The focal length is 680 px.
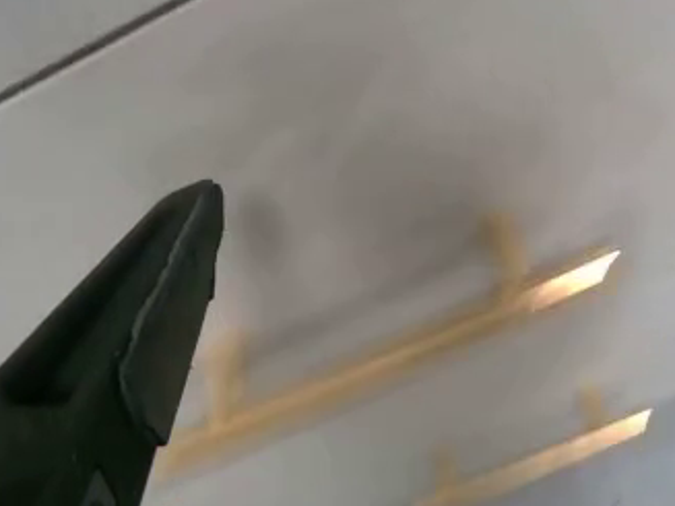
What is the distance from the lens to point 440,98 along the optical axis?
0.557ft

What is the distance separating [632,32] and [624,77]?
17 millimetres

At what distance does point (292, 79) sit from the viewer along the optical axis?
0.154m

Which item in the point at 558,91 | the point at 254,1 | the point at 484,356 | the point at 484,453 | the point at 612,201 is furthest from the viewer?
the point at 484,453

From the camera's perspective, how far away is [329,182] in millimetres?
186

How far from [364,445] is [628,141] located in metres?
0.239

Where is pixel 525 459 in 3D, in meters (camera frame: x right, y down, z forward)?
(0.148, 0.163, 0.522)

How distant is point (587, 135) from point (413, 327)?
111 millimetres

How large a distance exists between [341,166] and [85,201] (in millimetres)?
63

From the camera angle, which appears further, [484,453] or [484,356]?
[484,453]

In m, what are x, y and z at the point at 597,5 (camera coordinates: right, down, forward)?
(0.064, -0.061, 0.156)

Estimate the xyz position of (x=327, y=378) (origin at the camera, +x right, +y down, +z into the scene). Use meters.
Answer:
(-0.003, 0.053, 0.291)

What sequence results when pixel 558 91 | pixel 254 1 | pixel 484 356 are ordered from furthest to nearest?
pixel 484 356 > pixel 558 91 > pixel 254 1

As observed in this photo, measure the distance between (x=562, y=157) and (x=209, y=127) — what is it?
110mm

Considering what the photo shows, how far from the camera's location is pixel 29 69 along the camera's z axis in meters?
0.137

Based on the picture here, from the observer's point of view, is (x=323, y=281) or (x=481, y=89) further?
(x=323, y=281)

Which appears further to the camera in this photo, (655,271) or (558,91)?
(655,271)

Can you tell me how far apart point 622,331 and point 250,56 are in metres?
0.286

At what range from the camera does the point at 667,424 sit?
0.554 metres

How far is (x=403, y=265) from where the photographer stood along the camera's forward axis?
9.14 inches

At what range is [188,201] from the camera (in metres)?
0.120

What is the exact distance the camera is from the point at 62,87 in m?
0.142

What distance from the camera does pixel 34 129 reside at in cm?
14.9
